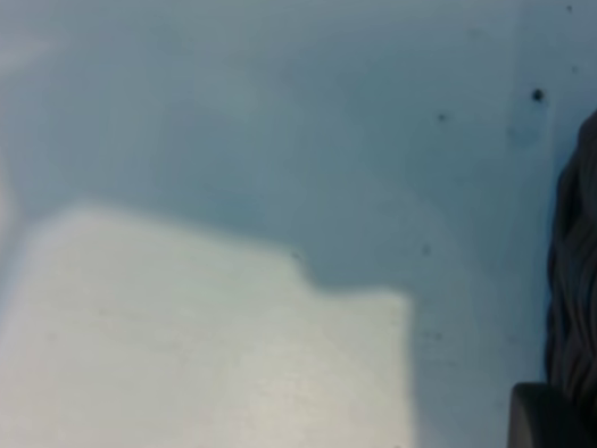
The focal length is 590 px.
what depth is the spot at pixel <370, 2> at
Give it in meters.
Its depth is about 0.166 m.

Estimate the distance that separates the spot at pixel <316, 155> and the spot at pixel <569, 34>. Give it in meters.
Roughly 0.078 m in a straight line.

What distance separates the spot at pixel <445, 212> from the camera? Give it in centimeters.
Somewhere near 16.2 cm.

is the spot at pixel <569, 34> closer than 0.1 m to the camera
no

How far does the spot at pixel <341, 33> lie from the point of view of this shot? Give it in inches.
6.5 in.

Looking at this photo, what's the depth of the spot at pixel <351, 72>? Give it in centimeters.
It's about 16.5 cm away.

